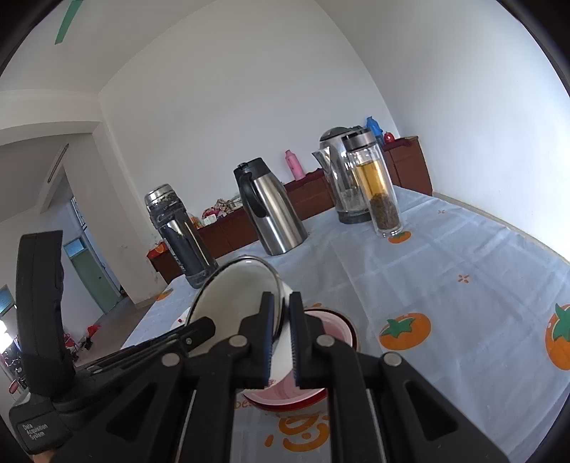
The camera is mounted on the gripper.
The camera's distance to the spot at (94, 296) is greater than its distance to the spot at (338, 94) by 2.16 meters.
The camera depth at the spot at (388, 266) is 0.33 meters.
The estimated depth of the spot at (430, 212) from the camera is 0.40 meters.
